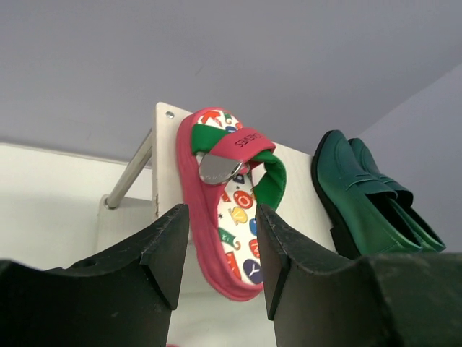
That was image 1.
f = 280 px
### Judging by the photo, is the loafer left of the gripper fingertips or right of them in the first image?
right

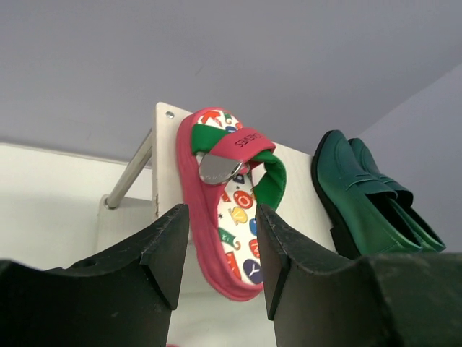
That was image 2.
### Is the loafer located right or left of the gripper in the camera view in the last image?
right

